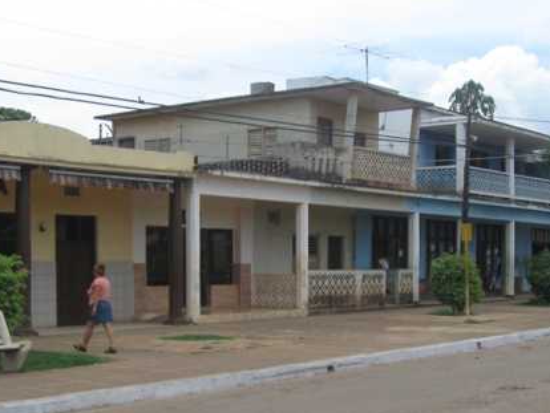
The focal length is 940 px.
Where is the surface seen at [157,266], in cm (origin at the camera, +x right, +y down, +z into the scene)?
(-308, 157, 2447)

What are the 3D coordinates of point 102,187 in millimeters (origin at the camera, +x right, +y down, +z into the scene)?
(-4051, -434, 22113)

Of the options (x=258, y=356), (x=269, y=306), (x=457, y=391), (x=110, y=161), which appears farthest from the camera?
(x=269, y=306)

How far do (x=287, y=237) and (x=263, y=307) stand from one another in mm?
3182

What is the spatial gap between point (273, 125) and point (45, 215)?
33.7 feet

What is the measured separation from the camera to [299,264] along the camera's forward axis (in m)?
26.5

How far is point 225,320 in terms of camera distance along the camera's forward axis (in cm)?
2392

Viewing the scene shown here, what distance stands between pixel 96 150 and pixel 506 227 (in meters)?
22.5

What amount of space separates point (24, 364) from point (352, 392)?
529 centimetres

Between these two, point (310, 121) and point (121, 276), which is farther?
point (310, 121)

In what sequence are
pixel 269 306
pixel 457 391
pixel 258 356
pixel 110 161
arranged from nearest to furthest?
pixel 457 391 → pixel 258 356 → pixel 110 161 → pixel 269 306

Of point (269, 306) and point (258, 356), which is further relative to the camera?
point (269, 306)

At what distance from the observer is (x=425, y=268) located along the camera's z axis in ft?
118

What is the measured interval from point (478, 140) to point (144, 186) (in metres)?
21.0

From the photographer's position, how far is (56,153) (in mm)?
19647

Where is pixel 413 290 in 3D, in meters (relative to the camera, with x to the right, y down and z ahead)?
(4.70, 2.84, 31.64)

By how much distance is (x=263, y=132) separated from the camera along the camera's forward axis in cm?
3048

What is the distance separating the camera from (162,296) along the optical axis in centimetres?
2436

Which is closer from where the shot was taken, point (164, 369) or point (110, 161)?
point (164, 369)

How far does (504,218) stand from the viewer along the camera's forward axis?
120 feet

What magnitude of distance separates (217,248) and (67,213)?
5532 mm

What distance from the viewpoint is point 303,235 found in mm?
26377

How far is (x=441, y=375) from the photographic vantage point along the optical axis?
1419 cm
